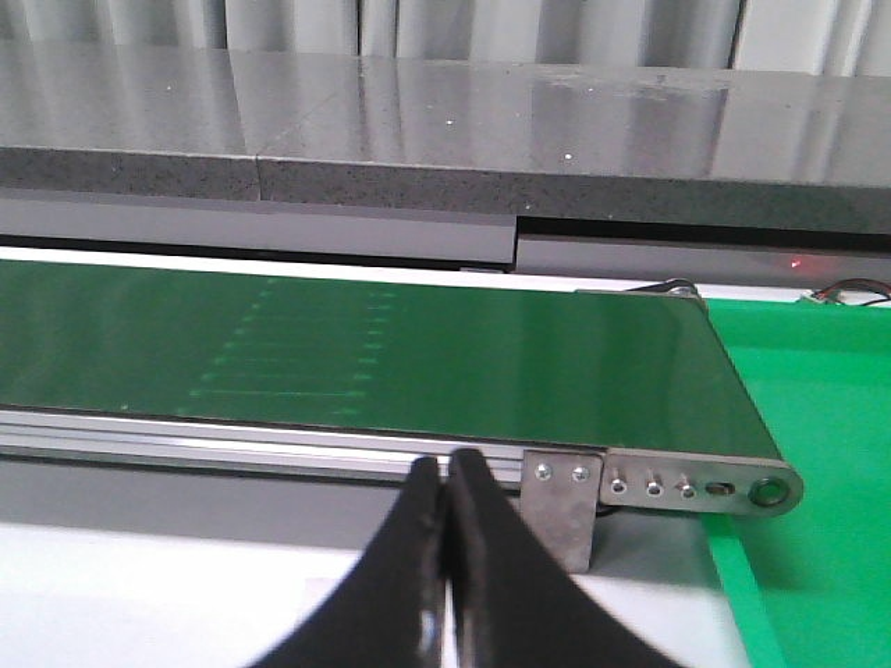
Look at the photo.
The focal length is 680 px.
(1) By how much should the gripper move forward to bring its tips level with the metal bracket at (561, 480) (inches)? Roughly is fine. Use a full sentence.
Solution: The approach depth from the fingertips to the metal bracket at (561, 480) is about 6 inches.
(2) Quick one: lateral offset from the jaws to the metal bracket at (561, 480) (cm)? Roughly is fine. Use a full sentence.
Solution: The lateral offset of the metal bracket at (561, 480) from the gripper fingertips is 5 centimetres to the right.
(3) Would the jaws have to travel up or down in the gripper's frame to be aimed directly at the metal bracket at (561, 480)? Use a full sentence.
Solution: To aim directly at the metal bracket at (561, 480), the end effector must shift, in its own frame, down.
